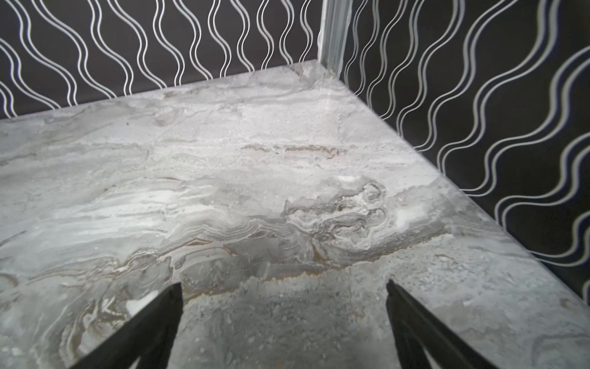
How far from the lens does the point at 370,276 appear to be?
160 mm

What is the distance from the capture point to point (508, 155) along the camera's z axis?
0.176 metres

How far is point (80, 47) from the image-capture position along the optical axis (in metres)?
0.325

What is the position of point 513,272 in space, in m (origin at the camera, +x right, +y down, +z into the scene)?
(0.179, 0.068, 0.162)

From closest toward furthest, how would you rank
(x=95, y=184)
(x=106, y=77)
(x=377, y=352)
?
1. (x=377, y=352)
2. (x=95, y=184)
3. (x=106, y=77)

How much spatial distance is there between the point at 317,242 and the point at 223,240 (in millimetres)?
81

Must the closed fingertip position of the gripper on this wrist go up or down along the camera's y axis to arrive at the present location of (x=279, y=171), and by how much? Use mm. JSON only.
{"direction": "up", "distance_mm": 60}

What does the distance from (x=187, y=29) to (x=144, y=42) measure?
7.5cm

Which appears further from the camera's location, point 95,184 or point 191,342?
point 95,184

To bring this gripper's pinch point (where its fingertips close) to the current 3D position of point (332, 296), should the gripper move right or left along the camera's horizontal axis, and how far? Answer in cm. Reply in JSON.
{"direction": "right", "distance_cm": 3.4}

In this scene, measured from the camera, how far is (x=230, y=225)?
0.617 ft

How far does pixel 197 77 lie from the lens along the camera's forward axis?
1.314ft

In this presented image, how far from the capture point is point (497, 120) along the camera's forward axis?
178mm

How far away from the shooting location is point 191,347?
13.4cm

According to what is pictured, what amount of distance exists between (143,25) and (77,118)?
0.572ft

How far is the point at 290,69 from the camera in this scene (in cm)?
38.6

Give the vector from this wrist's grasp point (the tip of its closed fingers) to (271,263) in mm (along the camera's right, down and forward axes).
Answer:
(-12, 12, 72)

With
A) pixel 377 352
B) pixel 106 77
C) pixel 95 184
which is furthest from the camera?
pixel 106 77

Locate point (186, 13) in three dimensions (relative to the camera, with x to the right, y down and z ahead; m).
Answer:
(-0.168, -0.266, 0.352)

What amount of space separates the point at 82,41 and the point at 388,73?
0.463 metres

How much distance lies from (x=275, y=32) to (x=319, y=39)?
0.087 meters

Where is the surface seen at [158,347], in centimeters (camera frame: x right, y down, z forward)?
(-4.4, 5.4, 7.2)

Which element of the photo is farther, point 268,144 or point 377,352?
point 268,144

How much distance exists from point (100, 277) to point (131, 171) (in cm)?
10.9

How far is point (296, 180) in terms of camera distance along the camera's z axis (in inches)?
8.66

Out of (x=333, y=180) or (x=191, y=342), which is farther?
(x=333, y=180)

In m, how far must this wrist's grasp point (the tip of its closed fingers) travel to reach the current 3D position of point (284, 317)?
0.062
